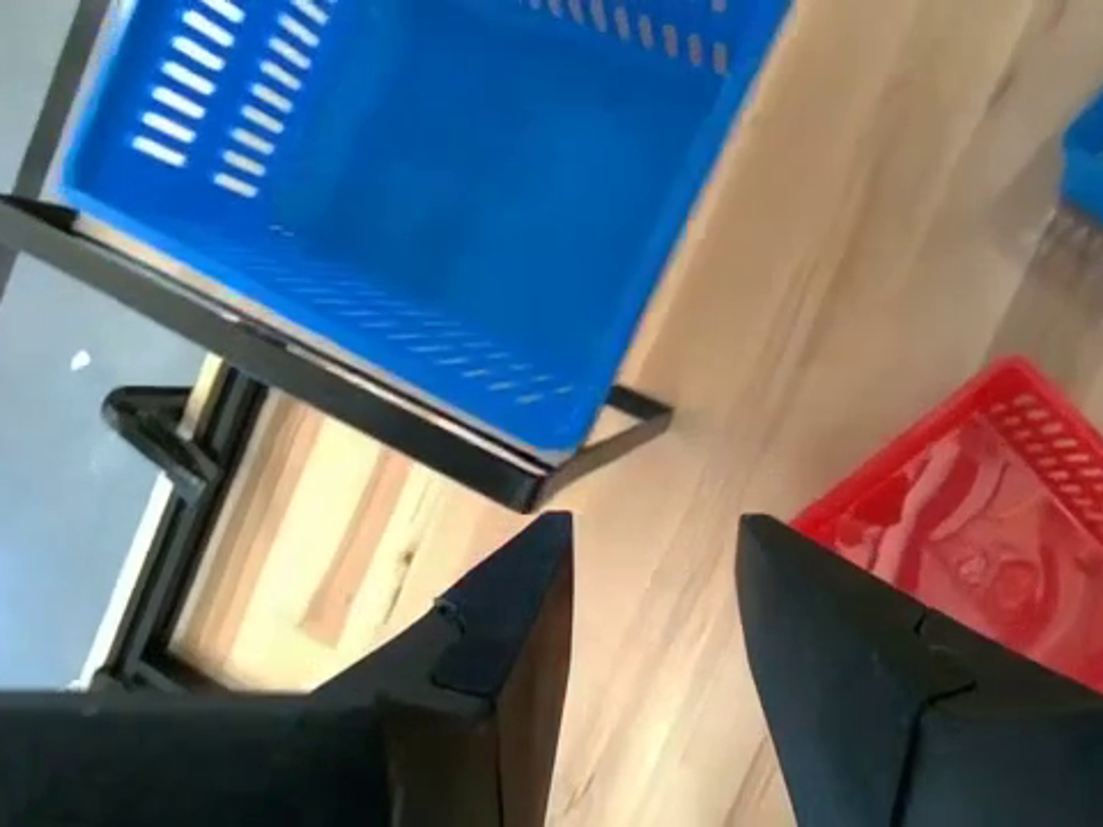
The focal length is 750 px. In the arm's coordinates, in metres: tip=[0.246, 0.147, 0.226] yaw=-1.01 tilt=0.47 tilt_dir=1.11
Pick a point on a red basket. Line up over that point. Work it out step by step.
Red basket: pixel (996, 515)
Going straight down, the gripper lands at: (759, 485)
Offset right in the picture ≈ 0.102 m
Offset up in the picture ≈ -0.012 m
Picture right, in the arm's axes = (cos(yaw), sin(yaw)) = (cos(-1.01), sin(-1.01)) = (0.532, -0.847)
Picture up, in the arm's axes = (-sin(yaw), cos(yaw)) = (0.847, 0.532)
Move = offset right × picture right + offset up × picture up = 0.102 × (0.532, -0.847) + (-0.012) × (0.847, 0.532) = (0.044, -0.093) m
New position = tip + move = (0.246, 0.147) + (0.044, -0.093) = (0.290, 0.054) m
Length of the move = √(0.044² + (-0.093)²) = 0.103 m
Already lined up (within 0.02 m)? 0.103 ≥ 0.02, so no
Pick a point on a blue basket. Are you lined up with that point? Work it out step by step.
Blue basket: pixel (419, 164)
Going straight down, the gripper lands at: (759, 485)
Offset right in the picture ≈ -0.094 m
Offset up in the picture ≈ 0.105 m
Picture right, in the arm's axes = (cos(yaw), sin(yaw)) = (cos(-1.01), sin(-1.01)) = (0.532, -0.847)
Picture up, in the arm's axes = (-sin(yaw), cos(yaw)) = (0.847, 0.532)
Move = offset right × picture right + offset up × picture up = -0.094 × (0.532, -0.847) + 0.105 × (0.847, 0.532) = (0.039, 0.135) m
New position = tip + move = (0.246, 0.147) + (0.039, 0.135) = (0.285, 0.282) m
Length of the move = √(0.039² + 0.135²) = 0.141 m
Lined up (within 0.02 m)? 0.141 ≥ 0.02, so no
